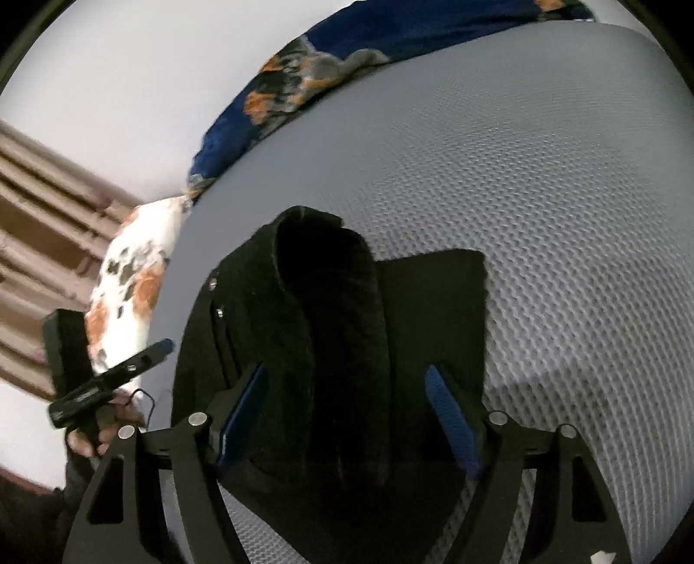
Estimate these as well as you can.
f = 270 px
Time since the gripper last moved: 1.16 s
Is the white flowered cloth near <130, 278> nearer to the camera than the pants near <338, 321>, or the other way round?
pants
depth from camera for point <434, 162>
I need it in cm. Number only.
17.6
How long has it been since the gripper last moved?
It has been 1.16 s since the gripper last moved.
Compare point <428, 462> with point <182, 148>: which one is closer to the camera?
point <428, 462>
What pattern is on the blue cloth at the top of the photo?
Orange and grey flowers
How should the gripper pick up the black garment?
Pinch a raised fold and lift gently
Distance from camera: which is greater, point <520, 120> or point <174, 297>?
point <174, 297>
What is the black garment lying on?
The black garment is lying on a grey textured surface that looks like a bed.
